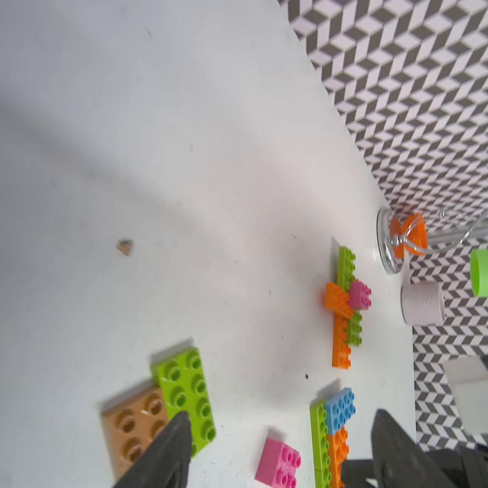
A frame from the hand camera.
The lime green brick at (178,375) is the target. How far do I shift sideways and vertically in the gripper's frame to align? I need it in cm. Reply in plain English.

In gripper coordinates, pointing the fingers straight at the lime green brick at (178,375) calls for a shift of 5.7 centimeters left and 5.7 centimeters down.

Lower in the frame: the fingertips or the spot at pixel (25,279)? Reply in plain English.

In the frame, the fingertips appear lower than the spot at pixel (25,279).

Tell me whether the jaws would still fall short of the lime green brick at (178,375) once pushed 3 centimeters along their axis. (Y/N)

Y.

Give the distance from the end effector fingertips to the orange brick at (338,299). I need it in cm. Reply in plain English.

29.0 centimeters, roughly.

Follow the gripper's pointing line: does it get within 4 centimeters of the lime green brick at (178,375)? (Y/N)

N.

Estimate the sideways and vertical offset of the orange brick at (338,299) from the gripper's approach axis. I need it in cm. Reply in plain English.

To center the orange brick at (338,299) on the tool axis, the gripper moves 10.0 centimeters right and 12.3 centimeters down.

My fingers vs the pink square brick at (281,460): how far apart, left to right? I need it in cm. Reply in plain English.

Roughly 1.5 centimeters right for the pink square brick at (281,460).

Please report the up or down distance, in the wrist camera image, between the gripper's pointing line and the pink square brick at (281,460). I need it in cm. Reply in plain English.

The pink square brick at (281,460) is 17.2 centimeters down.

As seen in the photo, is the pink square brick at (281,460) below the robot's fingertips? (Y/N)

Y.

